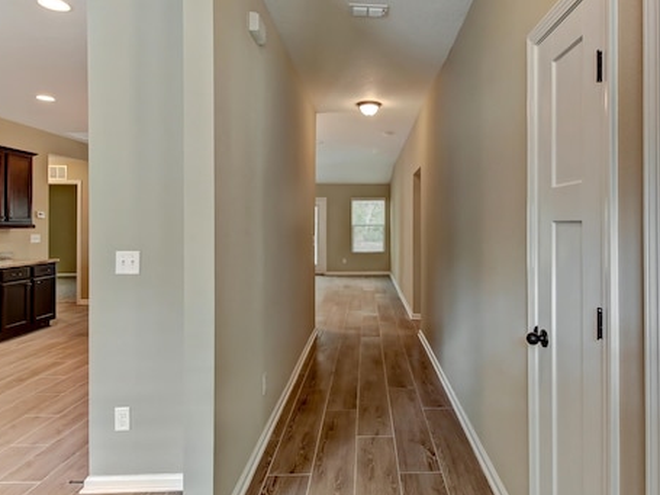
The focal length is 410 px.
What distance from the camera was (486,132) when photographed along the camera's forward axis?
209cm

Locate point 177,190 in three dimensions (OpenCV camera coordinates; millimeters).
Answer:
(-747, -289, 2129)

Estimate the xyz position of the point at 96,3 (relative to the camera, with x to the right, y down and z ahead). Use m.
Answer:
(-1.14, -1.21, 2.10)

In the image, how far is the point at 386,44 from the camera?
2.97 m

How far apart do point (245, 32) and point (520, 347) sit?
2.03 metres

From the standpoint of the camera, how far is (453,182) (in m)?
2.93

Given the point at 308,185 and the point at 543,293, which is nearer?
the point at 543,293

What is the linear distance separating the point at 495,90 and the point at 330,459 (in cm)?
218

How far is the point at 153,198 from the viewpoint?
2148 mm

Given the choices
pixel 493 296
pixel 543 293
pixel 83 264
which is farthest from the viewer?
pixel 83 264

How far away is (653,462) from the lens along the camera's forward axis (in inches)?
35.2

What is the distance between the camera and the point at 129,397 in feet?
7.28

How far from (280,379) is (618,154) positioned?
266 centimetres

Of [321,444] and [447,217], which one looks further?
[447,217]

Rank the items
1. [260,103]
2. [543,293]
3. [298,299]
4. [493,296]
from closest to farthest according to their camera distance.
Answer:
[543,293]
[493,296]
[260,103]
[298,299]

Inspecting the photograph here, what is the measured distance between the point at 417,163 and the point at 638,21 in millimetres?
4223

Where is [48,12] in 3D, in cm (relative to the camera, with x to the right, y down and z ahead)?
(-180, -153, 280)

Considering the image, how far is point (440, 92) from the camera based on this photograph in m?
3.40

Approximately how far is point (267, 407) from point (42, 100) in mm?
4408

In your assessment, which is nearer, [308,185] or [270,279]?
[270,279]

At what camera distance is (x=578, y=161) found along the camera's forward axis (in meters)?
1.21

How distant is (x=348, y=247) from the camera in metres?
11.5

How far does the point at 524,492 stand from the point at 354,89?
3.52m
